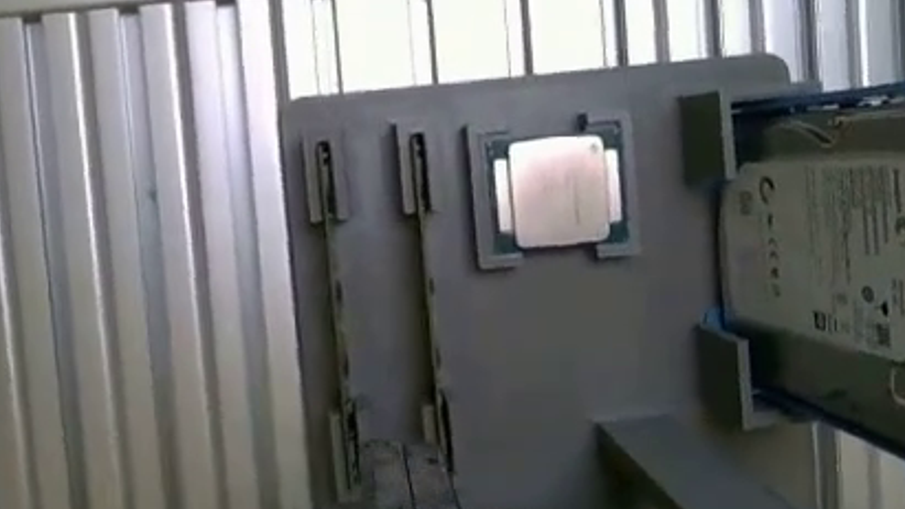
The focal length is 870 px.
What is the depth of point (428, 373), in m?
0.355
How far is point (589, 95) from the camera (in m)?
0.350
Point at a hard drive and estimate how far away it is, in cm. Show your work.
Location: (875, 241)
Opposite edges: (874, 92), (878, 442)
Apparent size = sqrt((878 - 874)**2 + (442 - 92)**2) = 350 px
Physical size ~ 10.5 cm
Depth = focal length * physical size / apparent size = 870 * 10.5 / 350 = 26.1 cm
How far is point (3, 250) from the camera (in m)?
0.362
